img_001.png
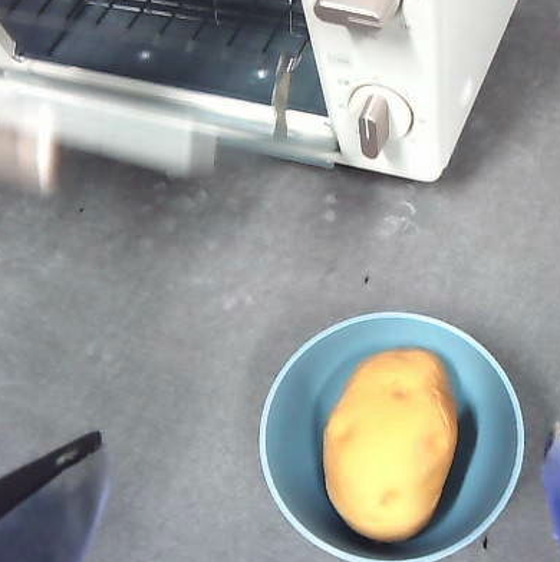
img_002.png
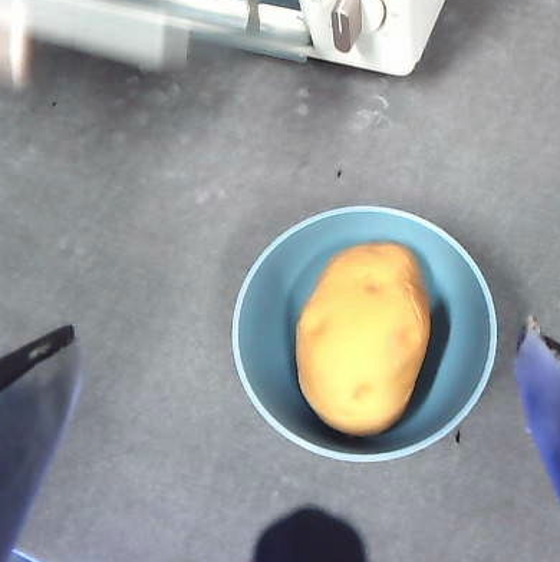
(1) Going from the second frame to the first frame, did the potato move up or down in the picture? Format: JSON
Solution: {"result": "down"}
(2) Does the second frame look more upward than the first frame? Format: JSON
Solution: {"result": "no"}
